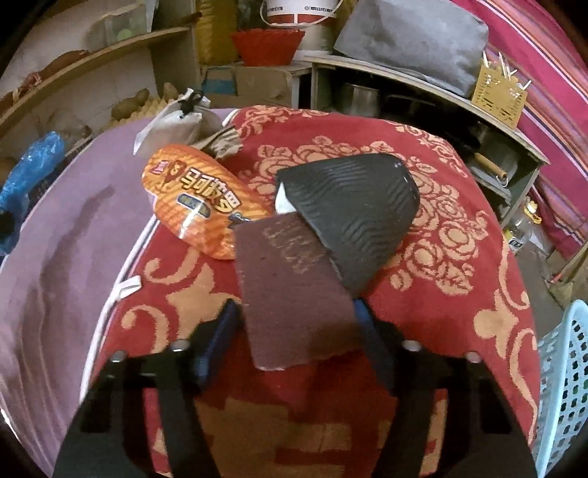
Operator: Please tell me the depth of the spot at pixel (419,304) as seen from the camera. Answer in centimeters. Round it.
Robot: 12
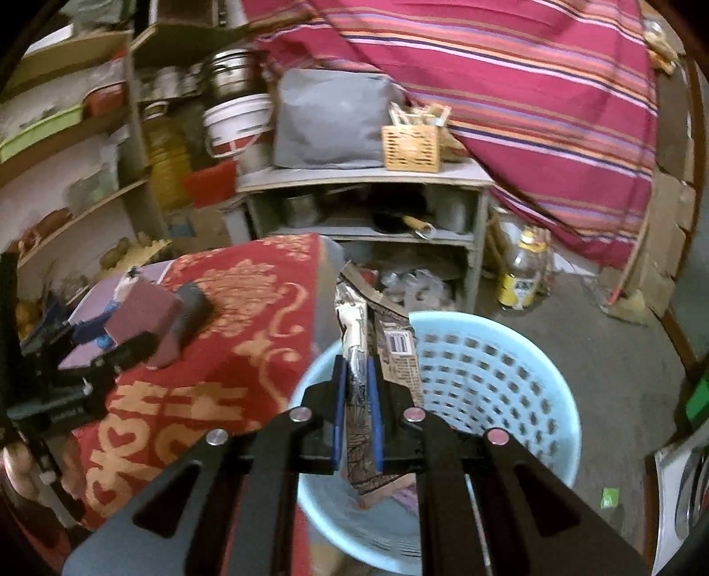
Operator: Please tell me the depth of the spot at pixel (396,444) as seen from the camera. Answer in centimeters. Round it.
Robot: 7
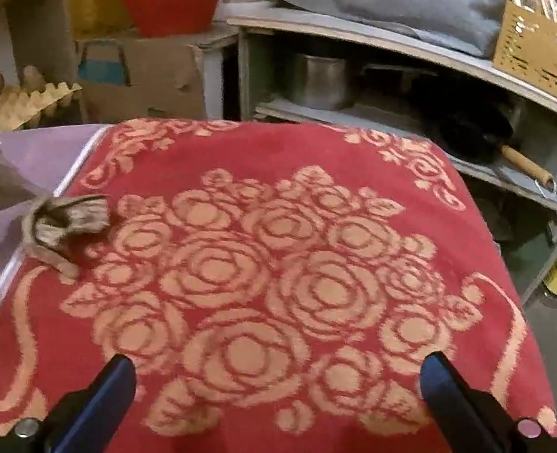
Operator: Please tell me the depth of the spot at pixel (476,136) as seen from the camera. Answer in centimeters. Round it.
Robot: 56
